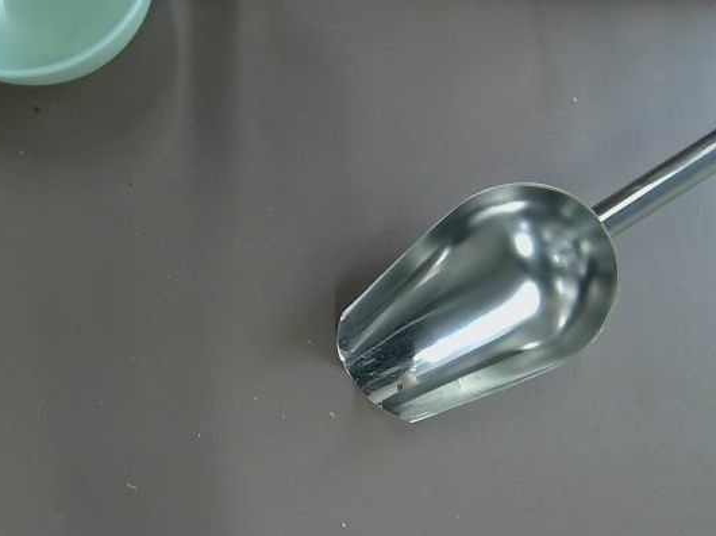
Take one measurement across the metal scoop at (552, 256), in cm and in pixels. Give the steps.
Real size ≈ 9.0 cm
Opposite edges: (496, 186), (604, 321)
Size in the image = √((604 - 496)² + (321 - 186)²) = 173 px
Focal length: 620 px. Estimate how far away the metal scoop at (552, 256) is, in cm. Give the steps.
Distance from the camera = focal length · real size / size in the image = 620 · 9.0 / 173 = 32.3 cm
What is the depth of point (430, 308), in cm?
33.6
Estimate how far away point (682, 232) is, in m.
0.355
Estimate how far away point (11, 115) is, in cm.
34.3
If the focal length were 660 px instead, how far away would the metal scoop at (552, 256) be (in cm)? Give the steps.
Distance from the camera = focal length · real size / size in the image = 660 · 9.0 / 173 = 34.3 cm
